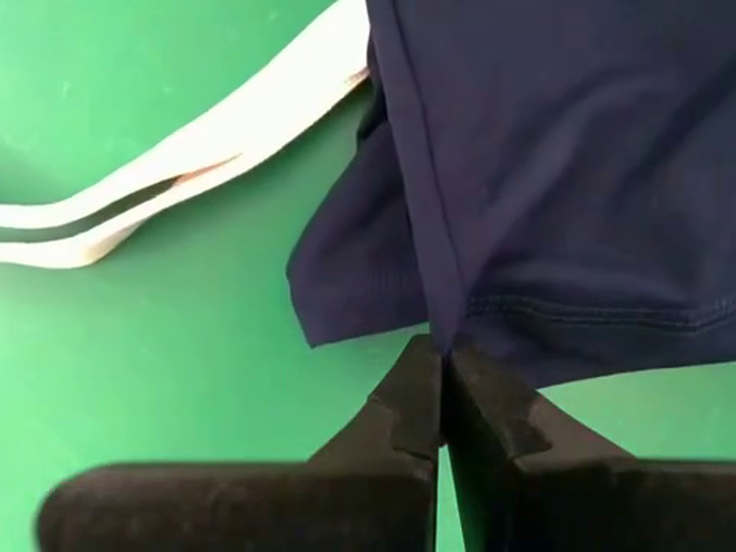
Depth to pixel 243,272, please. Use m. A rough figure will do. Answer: 0.17 meters
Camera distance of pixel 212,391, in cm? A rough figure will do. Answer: 17 centimeters
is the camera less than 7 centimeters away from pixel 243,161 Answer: No
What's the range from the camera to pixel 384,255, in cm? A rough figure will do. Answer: 15 centimeters
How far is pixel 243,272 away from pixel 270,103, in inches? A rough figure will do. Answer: 2 inches
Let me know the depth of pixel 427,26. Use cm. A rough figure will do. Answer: 14 centimeters
